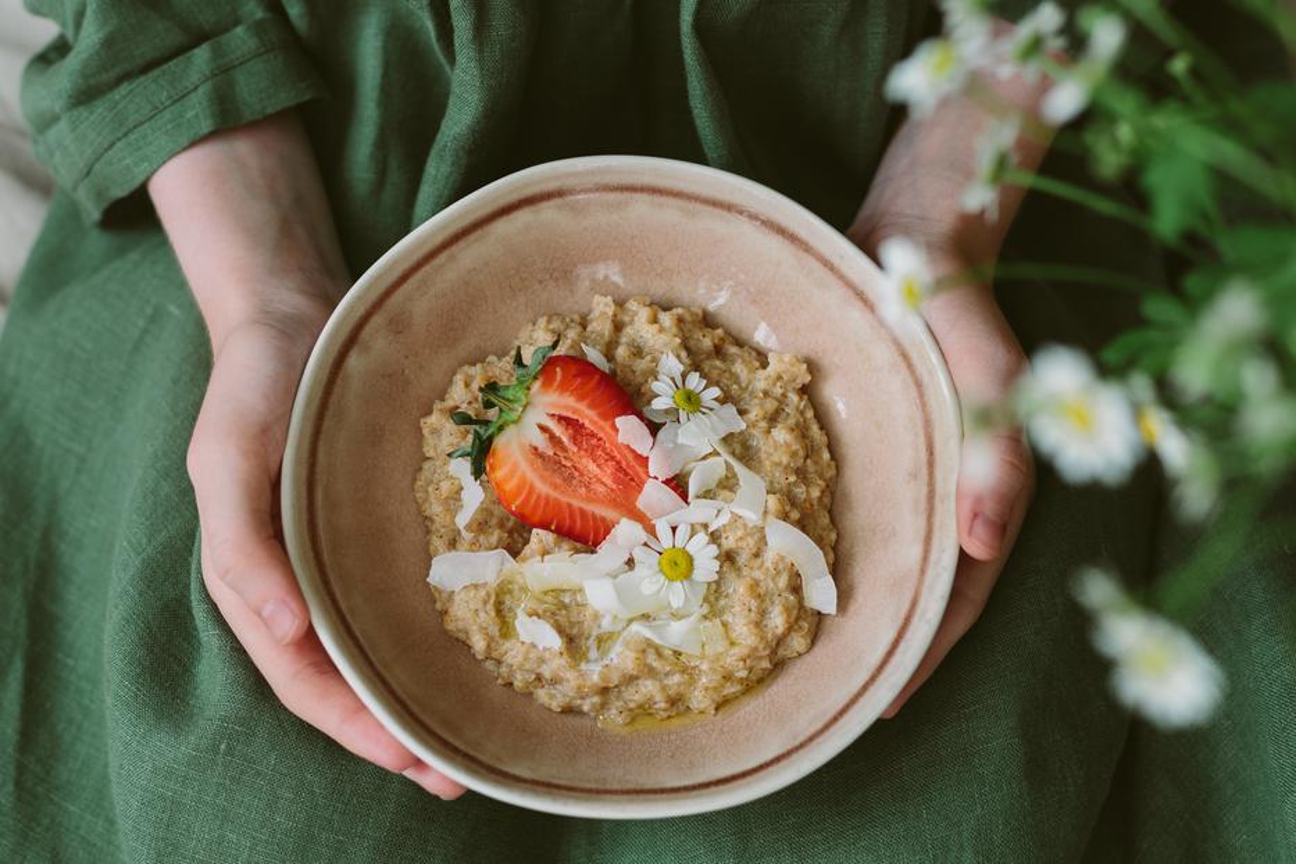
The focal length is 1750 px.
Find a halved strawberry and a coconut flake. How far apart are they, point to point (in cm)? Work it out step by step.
Halved strawberry: at (559, 449), depth ≈ 47.4 cm
Coconut flake: at (804, 564), depth ≈ 47.6 cm
Gap across the image ≈ 7.4 cm
Depth gap = 47.6 - 47.4 = 0.2 cm
Distance = √(gap across the image² + depth gap²) = √(7.4² + 0.2²) = 7.4 cm
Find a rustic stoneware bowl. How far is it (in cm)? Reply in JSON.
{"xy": [478, 318], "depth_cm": 50.7}
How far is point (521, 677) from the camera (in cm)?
47.5
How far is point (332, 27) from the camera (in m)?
0.533
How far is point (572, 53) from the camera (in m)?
0.520
